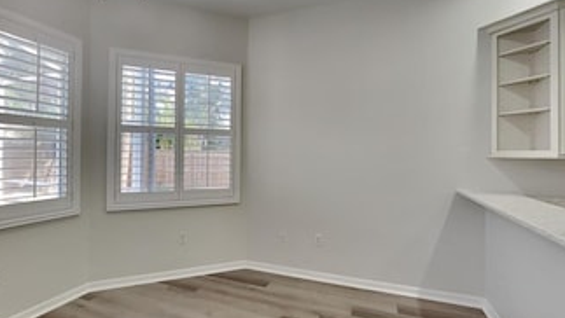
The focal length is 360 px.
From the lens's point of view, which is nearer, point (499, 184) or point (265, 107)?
point (499, 184)

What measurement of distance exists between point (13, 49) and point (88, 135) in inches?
34.6

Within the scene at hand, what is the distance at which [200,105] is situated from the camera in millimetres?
3615

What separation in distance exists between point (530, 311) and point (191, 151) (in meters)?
2.92

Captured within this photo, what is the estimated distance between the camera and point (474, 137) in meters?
3.04

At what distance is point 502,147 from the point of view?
2925mm

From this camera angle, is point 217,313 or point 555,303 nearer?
point 555,303

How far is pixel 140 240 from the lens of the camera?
332 cm

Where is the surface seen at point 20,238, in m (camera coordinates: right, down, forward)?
(-1.94, 0.58, 2.50)

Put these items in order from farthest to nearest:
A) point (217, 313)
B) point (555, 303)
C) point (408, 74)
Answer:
point (408, 74)
point (217, 313)
point (555, 303)

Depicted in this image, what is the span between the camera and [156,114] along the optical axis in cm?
337

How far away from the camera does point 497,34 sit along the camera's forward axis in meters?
2.87

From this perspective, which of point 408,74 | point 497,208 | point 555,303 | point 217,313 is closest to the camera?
point 555,303

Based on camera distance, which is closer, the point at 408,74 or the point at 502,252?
the point at 502,252

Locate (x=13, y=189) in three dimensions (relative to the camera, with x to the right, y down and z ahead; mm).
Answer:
(-1925, 212, 2412)

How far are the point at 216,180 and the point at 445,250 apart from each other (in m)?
2.23

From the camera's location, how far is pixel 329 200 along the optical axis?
3566mm

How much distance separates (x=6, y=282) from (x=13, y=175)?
75 cm

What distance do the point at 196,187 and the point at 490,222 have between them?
103 inches

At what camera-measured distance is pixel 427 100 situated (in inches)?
125

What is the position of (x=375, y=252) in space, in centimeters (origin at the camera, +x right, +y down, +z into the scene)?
(83, 86, 339)

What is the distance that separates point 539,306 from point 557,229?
2.19 feet

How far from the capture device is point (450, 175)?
3126mm
